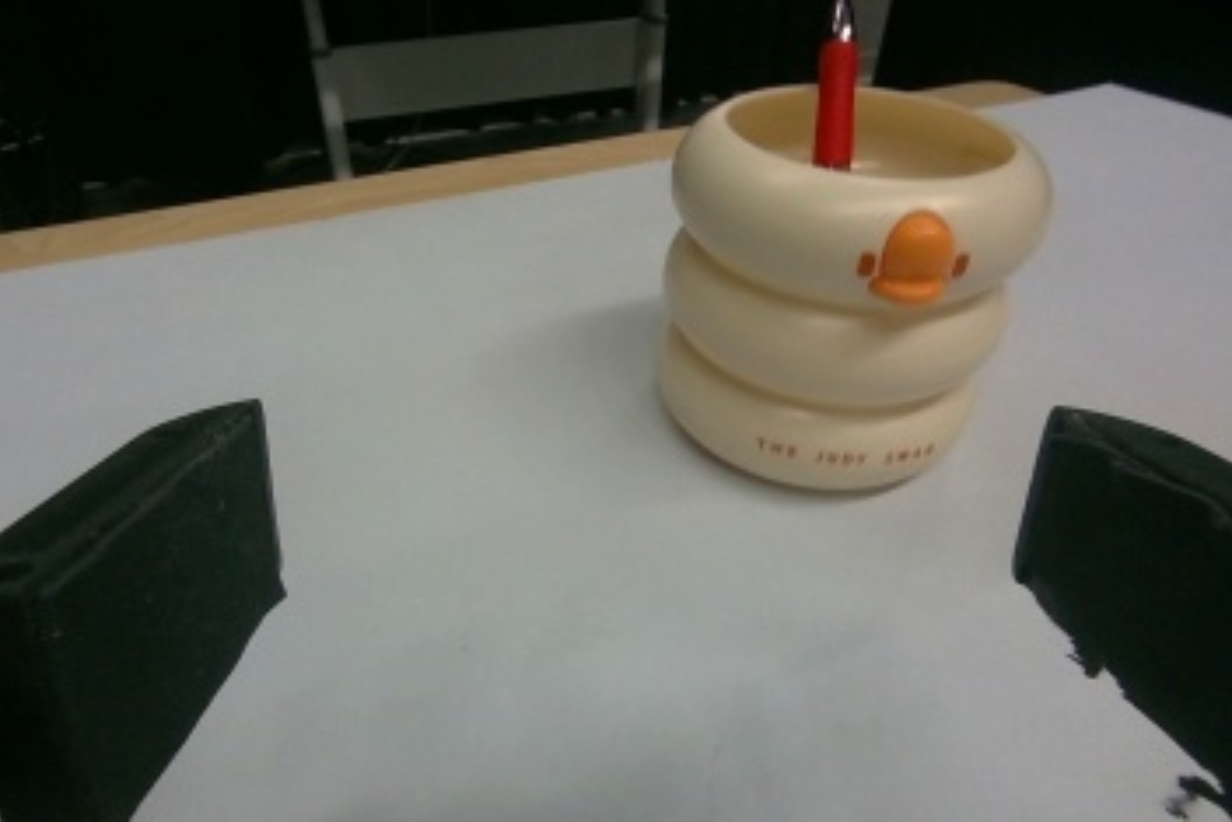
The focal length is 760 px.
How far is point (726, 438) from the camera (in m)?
0.232
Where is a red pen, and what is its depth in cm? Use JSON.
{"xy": [838, 50], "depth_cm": 20.1}
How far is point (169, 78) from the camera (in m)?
1.530
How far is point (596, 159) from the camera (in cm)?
50.7
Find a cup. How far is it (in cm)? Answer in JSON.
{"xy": [838, 271], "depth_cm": 18.5}
